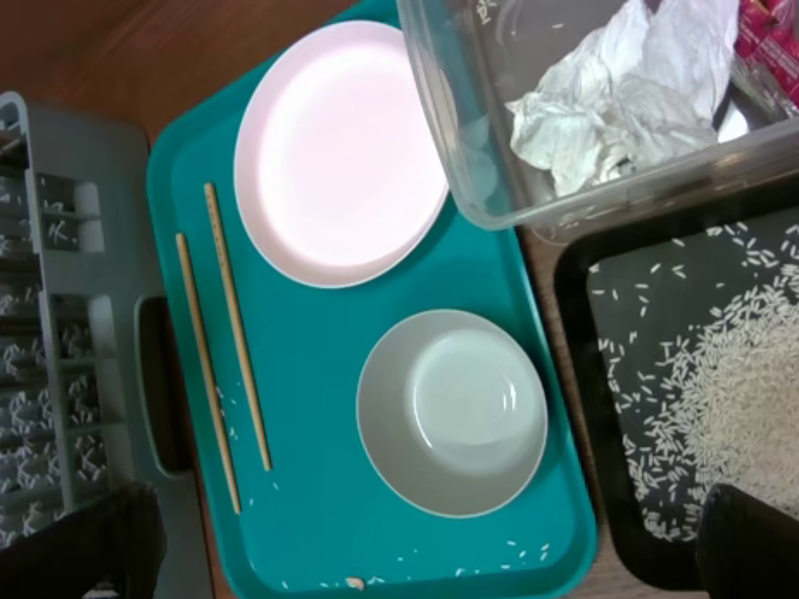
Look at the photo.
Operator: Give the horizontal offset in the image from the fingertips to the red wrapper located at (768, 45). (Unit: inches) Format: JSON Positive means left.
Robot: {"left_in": -6.2}
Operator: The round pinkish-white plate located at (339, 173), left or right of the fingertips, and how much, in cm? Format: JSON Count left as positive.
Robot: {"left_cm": 6.7}
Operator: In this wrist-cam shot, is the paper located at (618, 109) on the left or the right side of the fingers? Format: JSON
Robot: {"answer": "right"}
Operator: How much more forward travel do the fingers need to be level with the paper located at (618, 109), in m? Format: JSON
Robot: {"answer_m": 0.224}
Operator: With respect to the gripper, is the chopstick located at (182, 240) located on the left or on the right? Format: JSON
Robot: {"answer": "left"}
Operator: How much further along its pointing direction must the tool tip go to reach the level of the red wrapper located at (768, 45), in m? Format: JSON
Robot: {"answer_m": 0.218}
